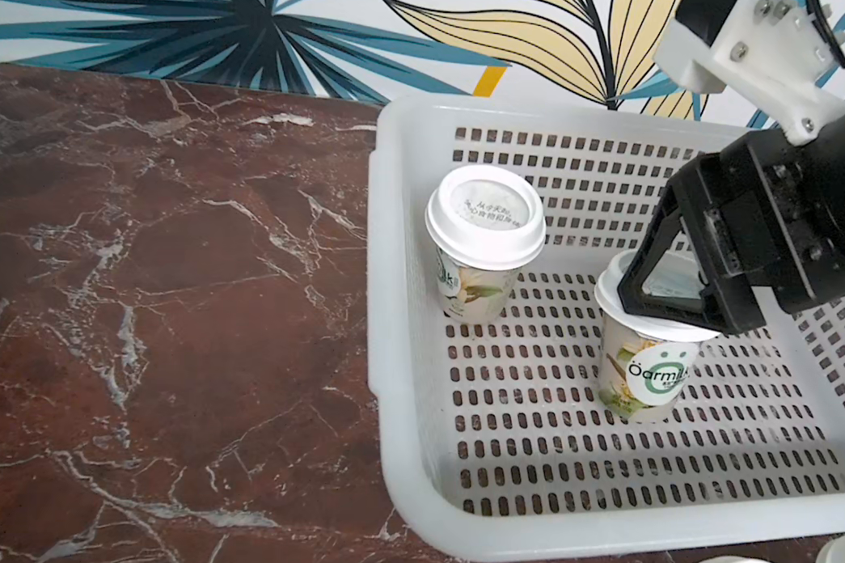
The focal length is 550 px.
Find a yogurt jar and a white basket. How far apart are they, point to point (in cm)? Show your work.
Yogurt jar: at (487, 207), depth: about 33.2 cm
White basket: at (815, 436), depth: about 36.8 cm
Offset in the image plane: about 26.1 cm
Depth offset = 36.8 - 33.2 = 3.6 cm
Distance = sqrt(offset in the image plane^2 + depth offset^2) = sqrt(26.1^2 + 3.6^2) = 26.3 cm
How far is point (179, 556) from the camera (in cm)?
25.4
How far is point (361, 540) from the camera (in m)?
0.28
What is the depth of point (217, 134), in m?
0.44
